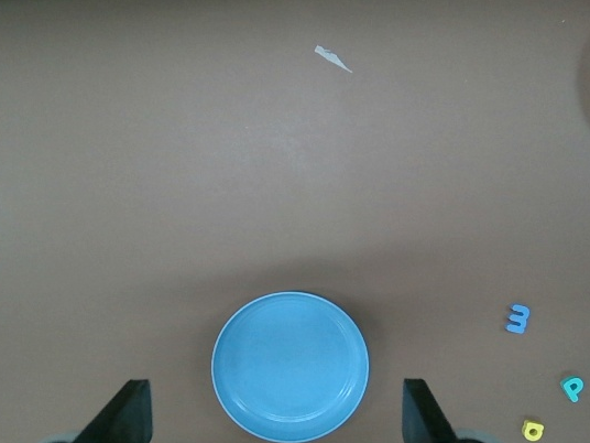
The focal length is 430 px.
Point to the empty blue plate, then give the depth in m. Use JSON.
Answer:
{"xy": [292, 368], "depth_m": 0.551}

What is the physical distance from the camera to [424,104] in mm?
535

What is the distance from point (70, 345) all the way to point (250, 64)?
42.8 centimetres

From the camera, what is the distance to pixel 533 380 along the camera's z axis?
0.56m

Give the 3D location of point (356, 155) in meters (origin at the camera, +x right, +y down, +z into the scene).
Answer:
(0.077, -0.083, 0.539)

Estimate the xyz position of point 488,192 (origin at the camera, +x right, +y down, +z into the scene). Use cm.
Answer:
(24.9, -3.8, 54.2)

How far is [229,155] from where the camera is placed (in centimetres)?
54.0

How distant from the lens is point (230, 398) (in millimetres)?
547

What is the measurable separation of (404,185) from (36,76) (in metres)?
0.48

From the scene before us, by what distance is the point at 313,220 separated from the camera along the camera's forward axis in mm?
545

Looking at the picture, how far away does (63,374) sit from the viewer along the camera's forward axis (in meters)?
0.56

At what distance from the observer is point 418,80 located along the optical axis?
1.748 ft

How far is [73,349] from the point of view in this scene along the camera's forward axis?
55.7 centimetres

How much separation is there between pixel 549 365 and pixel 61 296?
2.135ft

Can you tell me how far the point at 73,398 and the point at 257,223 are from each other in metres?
0.34
